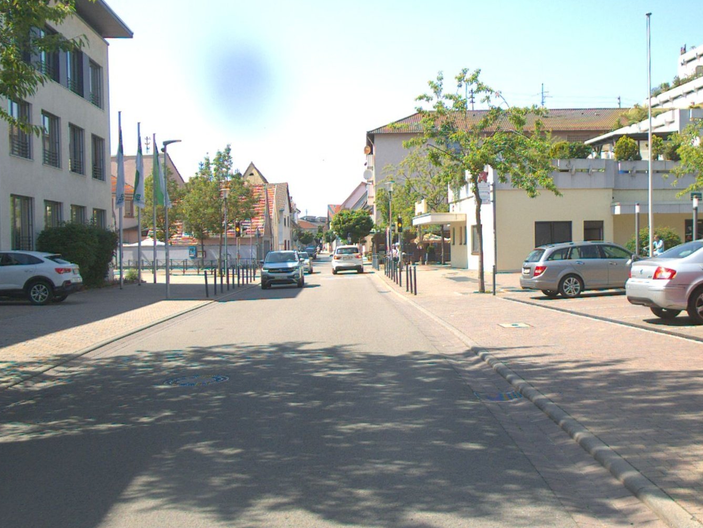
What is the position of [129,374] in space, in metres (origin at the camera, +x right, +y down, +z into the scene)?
(-2.73, 1.30, 10.62)

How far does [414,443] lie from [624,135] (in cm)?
3896

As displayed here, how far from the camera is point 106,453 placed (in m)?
6.42

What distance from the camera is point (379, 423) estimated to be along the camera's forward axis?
736cm

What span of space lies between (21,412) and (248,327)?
7489 millimetres

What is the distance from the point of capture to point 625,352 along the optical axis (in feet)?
36.1

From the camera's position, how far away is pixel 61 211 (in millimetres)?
34902

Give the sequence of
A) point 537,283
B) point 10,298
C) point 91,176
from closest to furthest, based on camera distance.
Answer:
point 537,283, point 10,298, point 91,176

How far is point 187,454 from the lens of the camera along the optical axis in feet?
20.7

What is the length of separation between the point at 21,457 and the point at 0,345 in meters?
8.17

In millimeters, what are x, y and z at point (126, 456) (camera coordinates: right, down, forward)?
(-1657, 1349, 6357)

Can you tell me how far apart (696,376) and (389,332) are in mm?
6402

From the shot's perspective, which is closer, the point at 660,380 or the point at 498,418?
the point at 498,418

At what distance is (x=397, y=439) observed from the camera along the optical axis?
22.1ft

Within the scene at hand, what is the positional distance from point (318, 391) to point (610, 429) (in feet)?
10.9

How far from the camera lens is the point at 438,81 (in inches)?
1126

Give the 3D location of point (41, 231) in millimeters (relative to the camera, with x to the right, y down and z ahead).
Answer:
(-11337, -1134, 31661)

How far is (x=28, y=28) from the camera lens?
1160 centimetres

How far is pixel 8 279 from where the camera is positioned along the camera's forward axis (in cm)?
2571

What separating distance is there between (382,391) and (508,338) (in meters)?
4.81

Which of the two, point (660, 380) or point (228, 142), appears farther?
point (228, 142)

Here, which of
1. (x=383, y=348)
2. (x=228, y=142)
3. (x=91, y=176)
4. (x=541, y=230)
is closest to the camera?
(x=383, y=348)

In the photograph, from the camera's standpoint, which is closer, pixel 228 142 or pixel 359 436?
pixel 359 436
